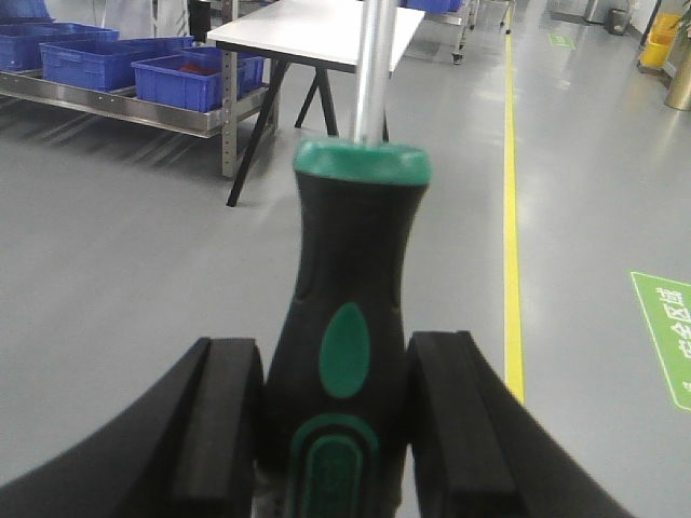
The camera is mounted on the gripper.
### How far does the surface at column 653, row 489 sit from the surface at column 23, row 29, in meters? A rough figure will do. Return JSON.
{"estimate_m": 3.12}

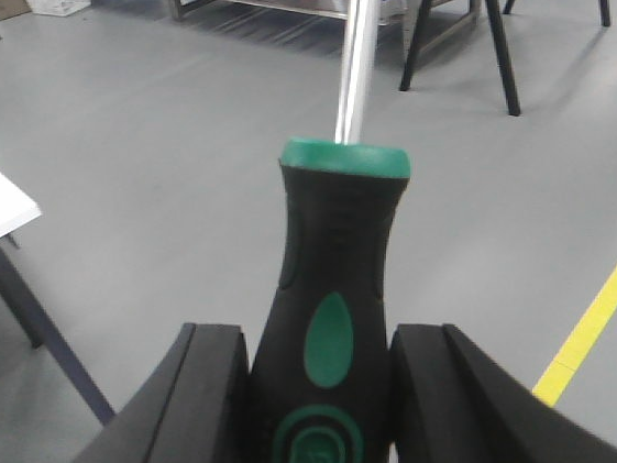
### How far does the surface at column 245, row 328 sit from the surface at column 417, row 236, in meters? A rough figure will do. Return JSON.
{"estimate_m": 0.61}

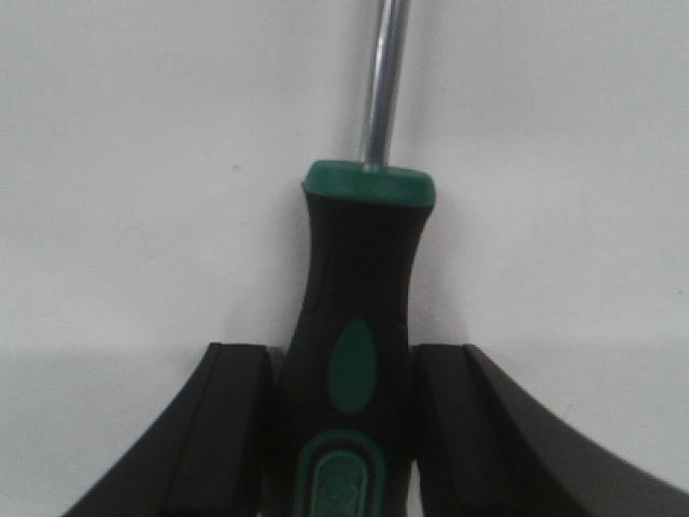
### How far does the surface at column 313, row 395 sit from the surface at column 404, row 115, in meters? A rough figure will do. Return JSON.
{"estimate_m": 0.06}

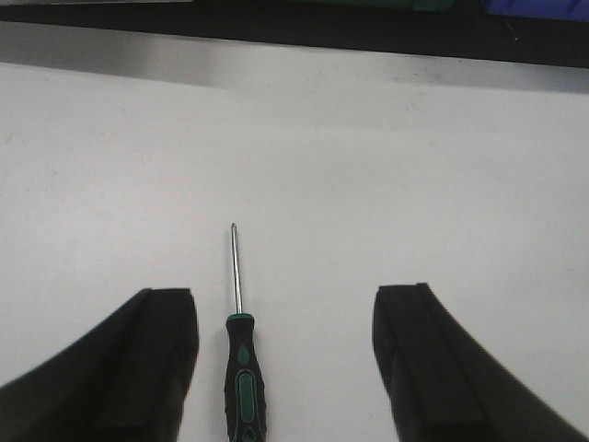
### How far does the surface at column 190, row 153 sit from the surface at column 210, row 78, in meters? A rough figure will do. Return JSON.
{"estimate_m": 0.13}

